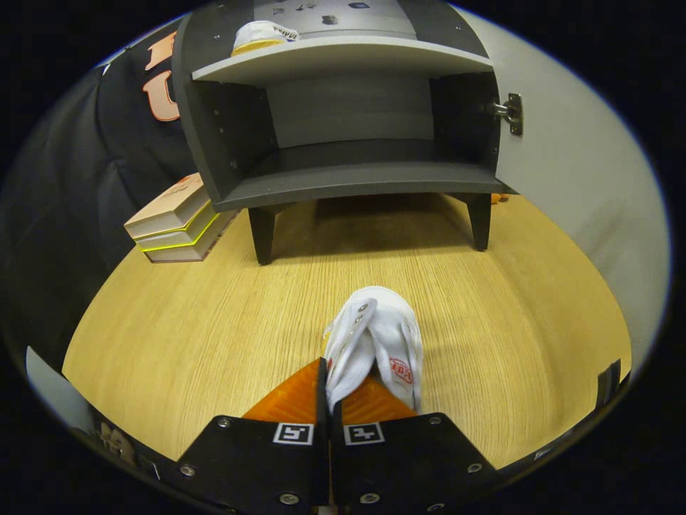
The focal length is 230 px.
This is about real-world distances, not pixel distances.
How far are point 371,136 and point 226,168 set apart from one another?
31.3 cm

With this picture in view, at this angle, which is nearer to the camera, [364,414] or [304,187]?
[364,414]

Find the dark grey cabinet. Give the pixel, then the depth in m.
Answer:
(355,183), 0.213 m

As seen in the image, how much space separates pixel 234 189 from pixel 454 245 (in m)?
0.299

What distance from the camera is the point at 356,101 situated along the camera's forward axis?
0.367 m

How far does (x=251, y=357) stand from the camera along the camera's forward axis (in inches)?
7.91

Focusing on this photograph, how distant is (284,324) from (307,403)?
0.152 metres

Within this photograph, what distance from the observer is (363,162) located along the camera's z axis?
0.896ft

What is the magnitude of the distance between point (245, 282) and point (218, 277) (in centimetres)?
5.6

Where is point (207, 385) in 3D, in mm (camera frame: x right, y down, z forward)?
(-135, 148, 174)

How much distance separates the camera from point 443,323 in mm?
209

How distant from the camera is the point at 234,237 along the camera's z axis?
1.287 ft

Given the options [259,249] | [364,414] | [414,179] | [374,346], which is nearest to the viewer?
[364,414]

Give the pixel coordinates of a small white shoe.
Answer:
(376, 336)

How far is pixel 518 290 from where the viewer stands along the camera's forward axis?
22.6 centimetres

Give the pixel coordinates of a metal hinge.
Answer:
(511,113)

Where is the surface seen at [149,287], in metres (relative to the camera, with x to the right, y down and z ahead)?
(-0.343, 0.057, 0.310)

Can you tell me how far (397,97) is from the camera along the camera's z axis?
357mm

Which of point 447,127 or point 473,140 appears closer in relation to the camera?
point 473,140

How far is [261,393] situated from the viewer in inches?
6.64
